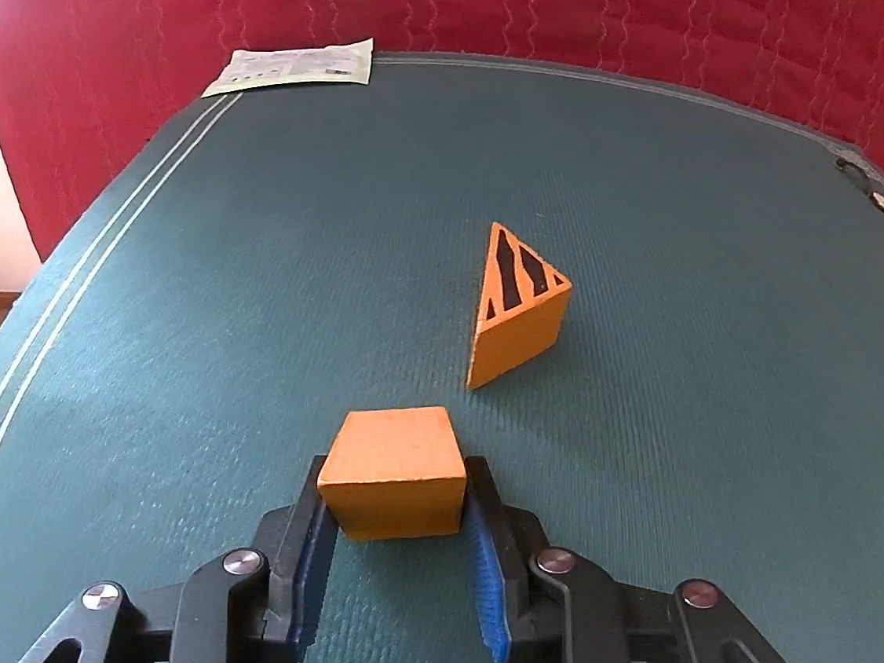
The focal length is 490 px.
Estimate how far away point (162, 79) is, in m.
0.445
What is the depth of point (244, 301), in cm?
19.1
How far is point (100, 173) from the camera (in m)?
0.534
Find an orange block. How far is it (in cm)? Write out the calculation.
Location: (394, 474)
Edge pixels: (319, 477), (464, 469)
Size in the image = sqrt((464 - 319)^2 + (477 - 469)^2) = 145 px
Actual size ≈ 3.1 cm
Depth = focal length * actual size / size in the image = 490 * 3.1 / 145 = 10.5 cm
